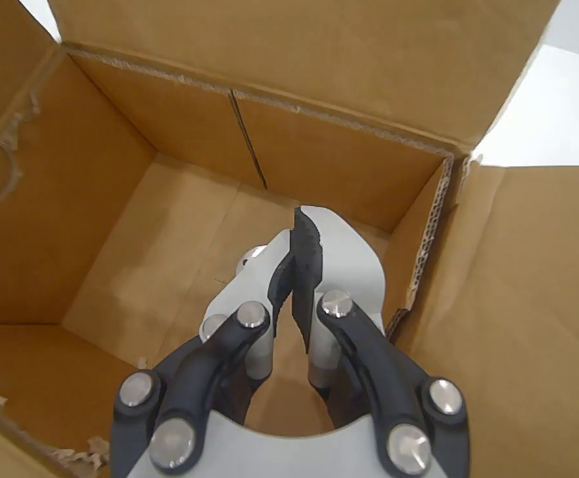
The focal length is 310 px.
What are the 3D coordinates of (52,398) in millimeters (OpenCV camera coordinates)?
(-156, 104, 202)

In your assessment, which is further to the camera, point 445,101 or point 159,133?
point 159,133

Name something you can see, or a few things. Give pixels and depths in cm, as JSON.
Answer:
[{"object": "box", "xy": [349, 4], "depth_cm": 13.7}]

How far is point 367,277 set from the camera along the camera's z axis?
0.10 meters

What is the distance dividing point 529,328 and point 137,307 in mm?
331

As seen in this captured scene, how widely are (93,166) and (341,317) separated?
1.020ft

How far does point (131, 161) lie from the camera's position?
34.4 centimetres

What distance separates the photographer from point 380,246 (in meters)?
0.31

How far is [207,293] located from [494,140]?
0.35 meters

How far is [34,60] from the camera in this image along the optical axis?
22.0 cm

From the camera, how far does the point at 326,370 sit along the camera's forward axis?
3.60 inches

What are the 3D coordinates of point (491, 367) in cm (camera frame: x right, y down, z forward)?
(8.2, 5.3, 12.2)

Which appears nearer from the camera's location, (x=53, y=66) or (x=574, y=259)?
(x=574, y=259)

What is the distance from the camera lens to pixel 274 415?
28.4 centimetres

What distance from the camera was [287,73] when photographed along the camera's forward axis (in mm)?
173

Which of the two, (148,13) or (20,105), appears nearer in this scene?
(148,13)

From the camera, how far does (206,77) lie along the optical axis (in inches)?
7.63

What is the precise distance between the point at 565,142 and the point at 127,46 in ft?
1.41
